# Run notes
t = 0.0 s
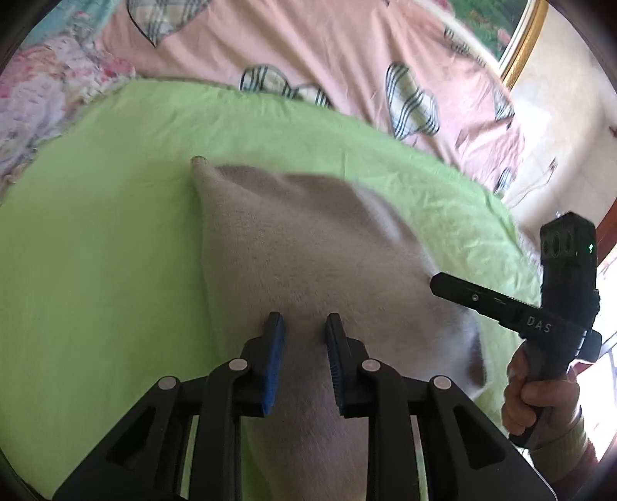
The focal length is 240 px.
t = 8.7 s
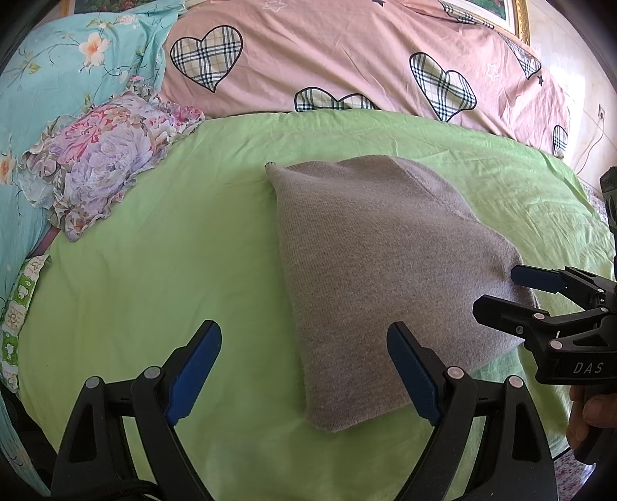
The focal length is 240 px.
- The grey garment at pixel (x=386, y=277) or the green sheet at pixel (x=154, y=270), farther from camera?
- For the grey garment at pixel (x=386, y=277) versus the green sheet at pixel (x=154, y=270), the deeper object is the green sheet.
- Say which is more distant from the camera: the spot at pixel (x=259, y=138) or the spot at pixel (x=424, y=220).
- For the spot at pixel (x=259, y=138) versus the spot at pixel (x=424, y=220), the deeper object is the spot at pixel (x=259, y=138).
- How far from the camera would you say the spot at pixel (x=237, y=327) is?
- The distance between the lens and the spot at pixel (x=237, y=327) is 18.7 cm.
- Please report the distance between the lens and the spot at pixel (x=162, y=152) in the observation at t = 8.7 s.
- From the lens, the spot at pixel (x=162, y=152) in the observation at t = 8.7 s is about 42.6 cm away.
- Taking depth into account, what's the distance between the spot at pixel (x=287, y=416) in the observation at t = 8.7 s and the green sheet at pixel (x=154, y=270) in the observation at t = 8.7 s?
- The spot at pixel (x=287, y=416) in the observation at t = 8.7 s and the green sheet at pixel (x=154, y=270) in the observation at t = 8.7 s are 20.6 cm apart.
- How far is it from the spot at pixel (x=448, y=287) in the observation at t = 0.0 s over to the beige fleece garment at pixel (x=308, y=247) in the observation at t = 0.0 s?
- Going straight from the spot at pixel (x=448, y=287) in the observation at t = 0.0 s to the beige fleece garment at pixel (x=308, y=247) in the observation at t = 0.0 s covers 11.8 cm.
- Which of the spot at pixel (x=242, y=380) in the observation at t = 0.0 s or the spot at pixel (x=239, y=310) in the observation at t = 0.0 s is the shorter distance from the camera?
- Of the spot at pixel (x=242, y=380) in the observation at t = 0.0 s and the spot at pixel (x=239, y=310) in the observation at t = 0.0 s, the one in front from the camera's view is the spot at pixel (x=242, y=380) in the observation at t = 0.0 s.
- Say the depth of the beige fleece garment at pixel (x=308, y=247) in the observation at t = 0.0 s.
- The distance between the camera and the beige fleece garment at pixel (x=308, y=247) in the observation at t = 0.0 s comes out to 18.6 cm.
